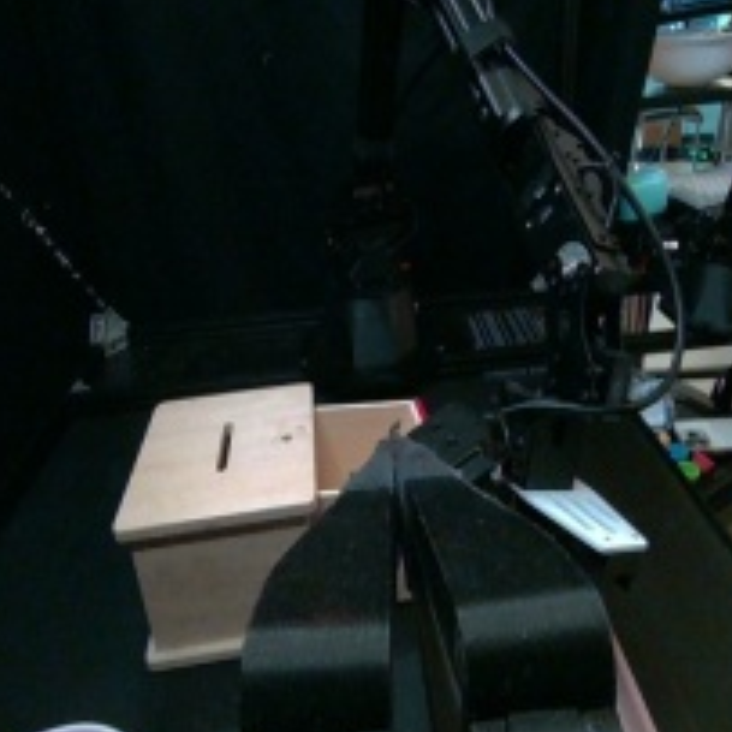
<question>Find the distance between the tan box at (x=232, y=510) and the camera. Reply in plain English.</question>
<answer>From where the picture was taken, the tan box at (x=232, y=510) is about 43.6cm away.</answer>
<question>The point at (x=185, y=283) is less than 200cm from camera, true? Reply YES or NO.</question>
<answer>YES</answer>
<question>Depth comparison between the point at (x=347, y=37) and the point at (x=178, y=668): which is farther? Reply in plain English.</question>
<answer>As for the point at (x=347, y=37) and the point at (x=178, y=668), the farther away is the point at (x=347, y=37).</answer>
